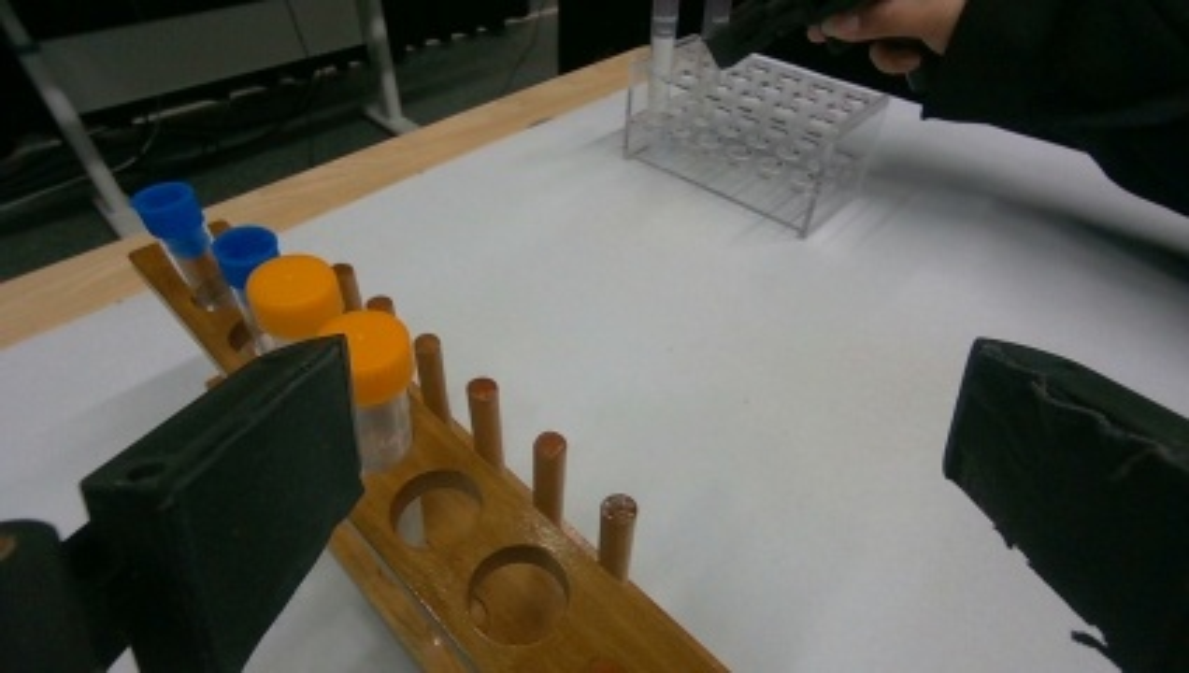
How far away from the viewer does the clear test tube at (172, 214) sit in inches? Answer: 7.0 in
